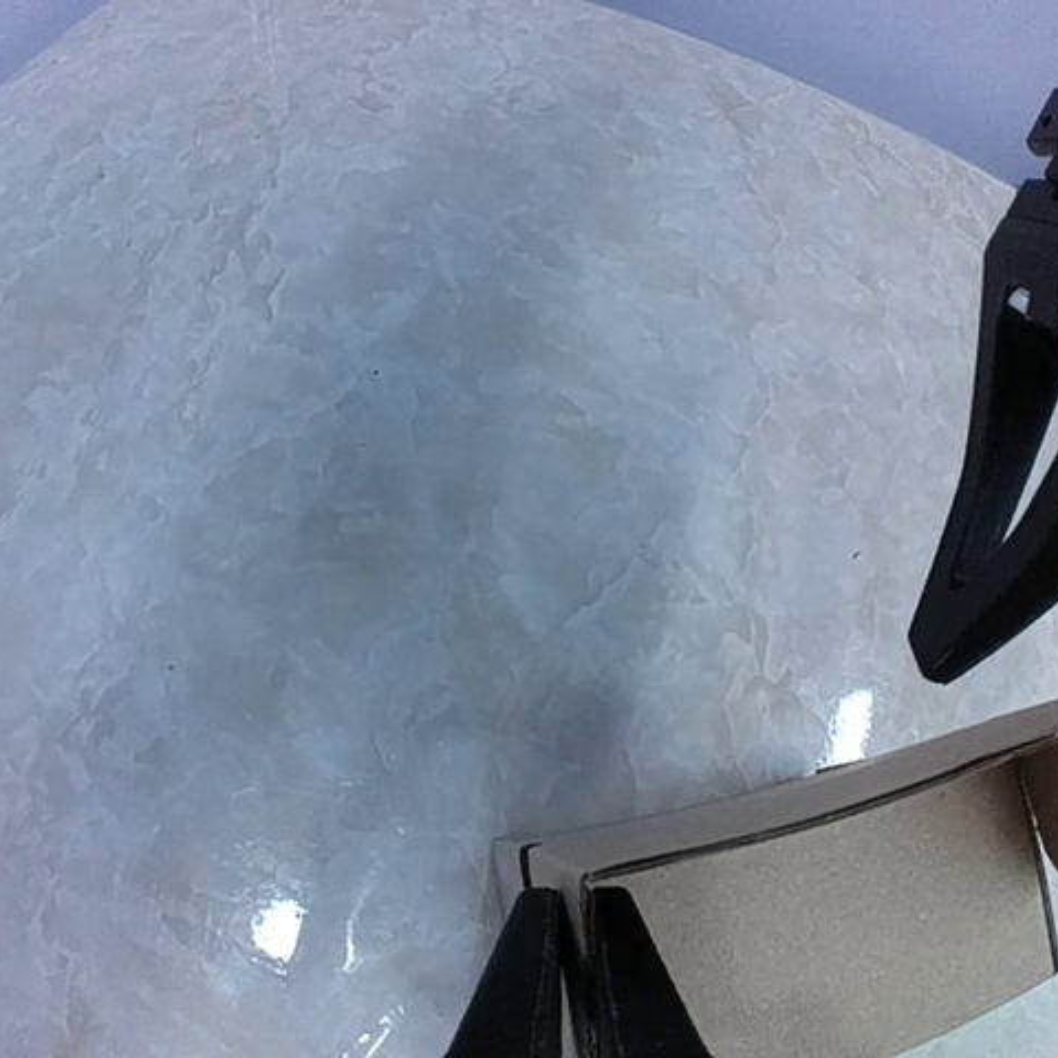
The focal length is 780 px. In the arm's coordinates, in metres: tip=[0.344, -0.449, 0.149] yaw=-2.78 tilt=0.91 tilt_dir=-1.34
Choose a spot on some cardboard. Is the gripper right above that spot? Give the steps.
Cardboard: pixel (856, 909)
Where the gripper would land: (494, 896)
Error right in the picture ~ 0.060 m
Error up in the picture ~ -0.005 m
Picture right, in the arm's axes = (cos(yaw), sin(yaw)) = (cos(-2.78), sin(-2.78)) = (-0.935, -0.354)
Picture up, in the arm's axes = (-sin(yaw), cos(yaw)) = (0.354, -0.935)
Move = error right * picture right + error up * picture up = 0.060 * (-0.935, -0.354) + (-0.005) * (0.354, -0.935) = (-0.058, -0.017) m
Goal = tip + move = (0.344, -0.449) + (-0.058, -0.017) = (0.286, -0.466) m
Length of the move = sqrt((-0.058)**2 + (-0.017)**2) = 0.060 m
Lined up (within 0.02 m)? 0.060 >= 0.02, so no
